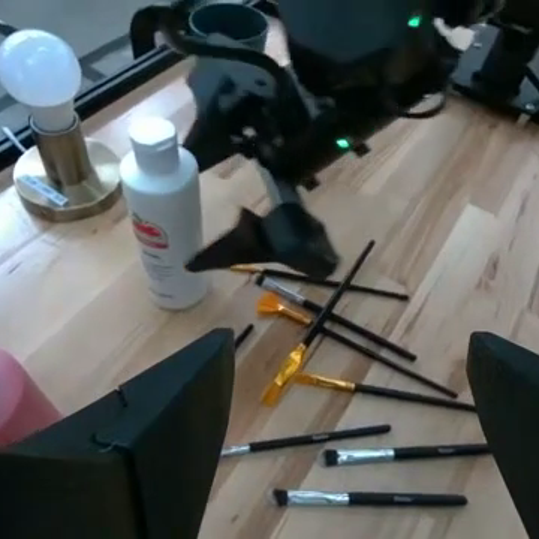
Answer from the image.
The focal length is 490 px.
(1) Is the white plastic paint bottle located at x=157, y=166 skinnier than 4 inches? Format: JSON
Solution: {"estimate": true}
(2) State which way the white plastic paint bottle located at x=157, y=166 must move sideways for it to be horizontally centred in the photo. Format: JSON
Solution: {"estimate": "right"}
